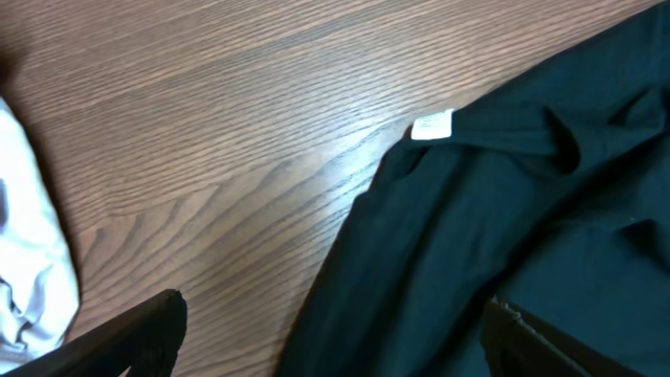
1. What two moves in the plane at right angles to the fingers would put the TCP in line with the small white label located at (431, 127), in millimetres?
right by 70 millimetres and up by 4 millimetres
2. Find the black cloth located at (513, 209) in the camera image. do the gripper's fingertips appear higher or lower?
lower
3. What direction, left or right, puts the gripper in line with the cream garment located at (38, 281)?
left
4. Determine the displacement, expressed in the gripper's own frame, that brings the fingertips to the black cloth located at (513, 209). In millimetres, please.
right by 135 millimetres, down by 55 millimetres and forward by 154 millimetres
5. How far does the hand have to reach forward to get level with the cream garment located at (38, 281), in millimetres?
approx. 101 millimetres
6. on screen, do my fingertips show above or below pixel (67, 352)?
above
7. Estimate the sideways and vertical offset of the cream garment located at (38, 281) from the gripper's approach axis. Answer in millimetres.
left by 196 millimetres and down by 80 millimetres
